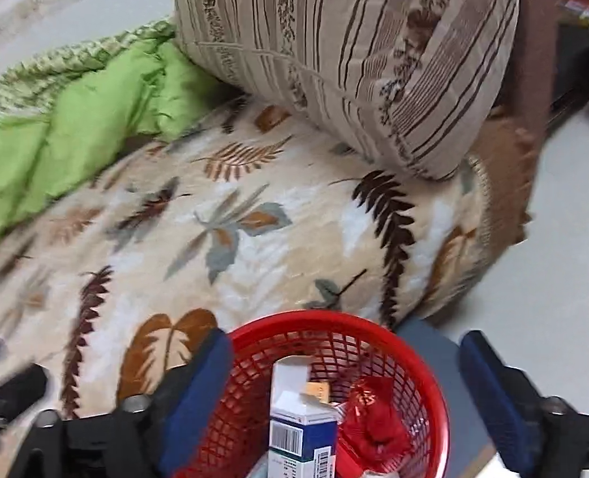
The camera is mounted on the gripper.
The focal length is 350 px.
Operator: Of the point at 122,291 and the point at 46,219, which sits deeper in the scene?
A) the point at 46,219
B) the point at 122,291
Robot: A) the point at 46,219
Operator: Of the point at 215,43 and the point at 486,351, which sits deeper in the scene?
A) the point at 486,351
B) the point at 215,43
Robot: B) the point at 215,43
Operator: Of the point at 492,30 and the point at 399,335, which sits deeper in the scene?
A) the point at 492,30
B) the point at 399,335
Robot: B) the point at 399,335
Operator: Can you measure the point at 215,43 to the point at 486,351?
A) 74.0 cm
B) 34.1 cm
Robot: A) 74.0 cm
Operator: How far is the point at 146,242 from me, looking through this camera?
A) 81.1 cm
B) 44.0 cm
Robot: B) 44.0 cm
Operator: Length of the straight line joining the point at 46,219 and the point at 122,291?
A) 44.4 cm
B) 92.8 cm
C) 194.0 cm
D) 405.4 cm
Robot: A) 44.4 cm
